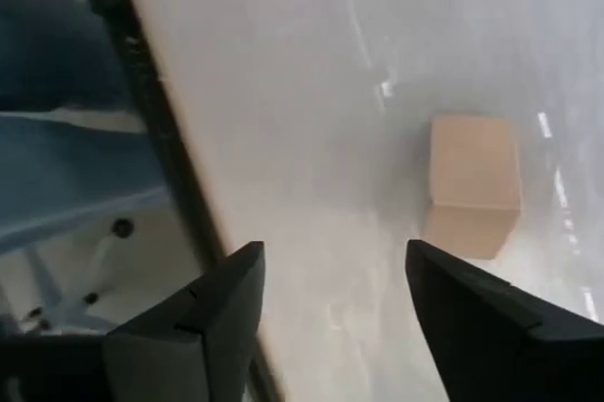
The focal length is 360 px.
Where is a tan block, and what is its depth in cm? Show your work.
Location: (471, 180)
Edge pixels: (428, 183), (521, 191)
Size in pixels = sqrt((521 - 428)^2 + (191 - 183)^2) = 93 px
Physical size: about 3.2 cm
Distance from the camera = focal length * physical size / size in pixels = 360 * 3.2 / 93 = 12.4 cm
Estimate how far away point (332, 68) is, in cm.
16.1
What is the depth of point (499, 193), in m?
0.130
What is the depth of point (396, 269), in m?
0.174
